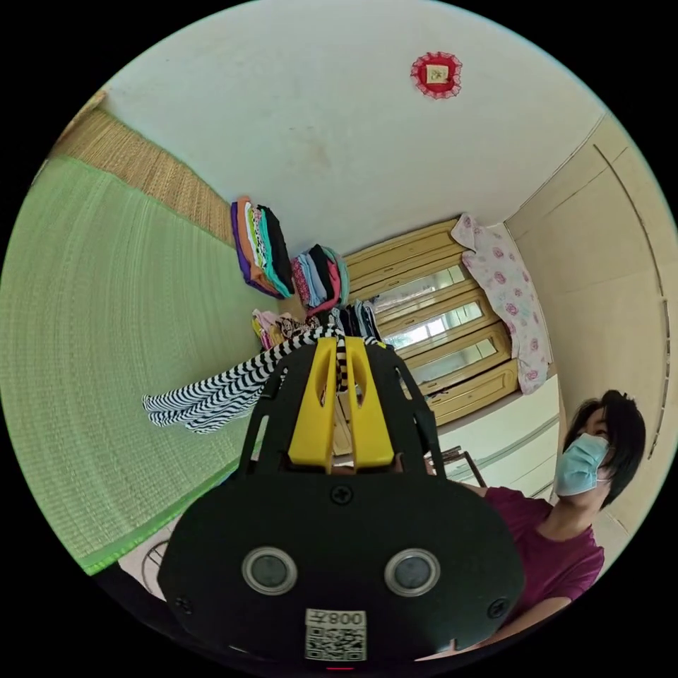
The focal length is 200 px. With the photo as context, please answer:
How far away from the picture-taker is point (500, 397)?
2.106 metres

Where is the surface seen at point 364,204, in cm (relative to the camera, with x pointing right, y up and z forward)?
(21.6, 134.9, 164.0)

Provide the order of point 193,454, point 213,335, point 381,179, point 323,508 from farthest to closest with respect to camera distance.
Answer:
point 381,179 > point 213,335 > point 193,454 > point 323,508

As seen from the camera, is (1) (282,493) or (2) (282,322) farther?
(2) (282,322)

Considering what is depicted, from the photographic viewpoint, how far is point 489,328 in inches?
84.12

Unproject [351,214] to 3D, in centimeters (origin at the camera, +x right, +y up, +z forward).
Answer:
(9.6, 130.3, 175.1)

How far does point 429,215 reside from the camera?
206.5 centimetres

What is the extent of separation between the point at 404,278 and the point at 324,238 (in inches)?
43.28

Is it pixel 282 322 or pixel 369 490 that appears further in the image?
pixel 282 322

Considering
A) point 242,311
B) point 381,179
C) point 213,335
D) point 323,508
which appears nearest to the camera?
point 323,508

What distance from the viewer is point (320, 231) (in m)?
1.879

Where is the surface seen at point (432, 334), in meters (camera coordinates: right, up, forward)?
(1.150, 0.118, 2.356)

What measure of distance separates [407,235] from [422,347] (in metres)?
1.506

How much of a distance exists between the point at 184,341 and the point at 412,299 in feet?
7.864

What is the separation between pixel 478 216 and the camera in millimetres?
2240

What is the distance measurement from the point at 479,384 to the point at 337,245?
8.219ft

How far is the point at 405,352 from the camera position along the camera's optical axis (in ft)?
7.994

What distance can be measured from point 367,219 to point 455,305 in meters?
1.489

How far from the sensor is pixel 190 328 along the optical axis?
62.0 centimetres

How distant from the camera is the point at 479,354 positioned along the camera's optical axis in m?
2.193

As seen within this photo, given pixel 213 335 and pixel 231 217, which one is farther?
pixel 231 217

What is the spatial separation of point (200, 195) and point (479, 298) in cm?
295.3

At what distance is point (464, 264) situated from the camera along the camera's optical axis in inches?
84.90
